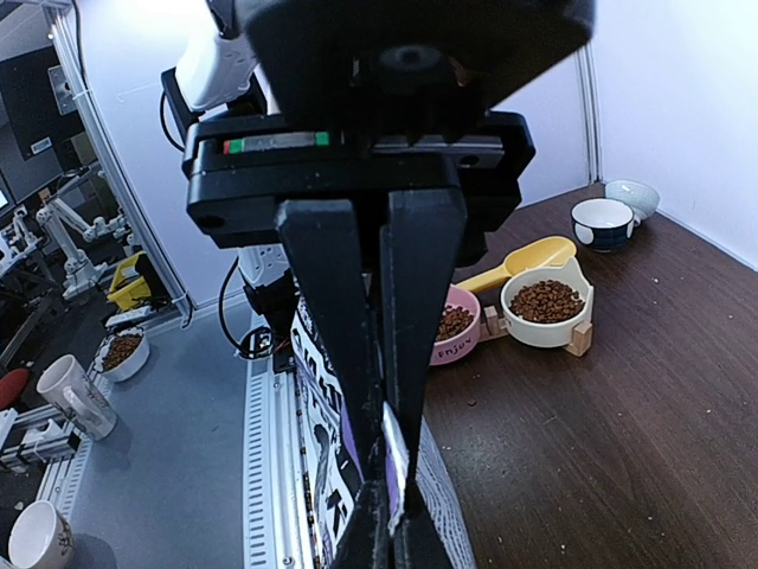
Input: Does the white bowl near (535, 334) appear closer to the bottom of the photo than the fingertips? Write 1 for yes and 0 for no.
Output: 0
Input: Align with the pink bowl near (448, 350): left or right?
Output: Right
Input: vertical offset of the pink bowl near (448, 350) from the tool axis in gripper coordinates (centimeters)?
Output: Down: 19.1 centimeters
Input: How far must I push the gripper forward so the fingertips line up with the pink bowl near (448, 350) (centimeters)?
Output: 35.8 centimeters
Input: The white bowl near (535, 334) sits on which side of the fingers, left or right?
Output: Right
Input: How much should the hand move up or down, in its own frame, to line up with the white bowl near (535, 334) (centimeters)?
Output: Down: 16.5 centimeters
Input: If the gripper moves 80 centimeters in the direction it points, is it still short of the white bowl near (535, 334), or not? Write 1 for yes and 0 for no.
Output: 0
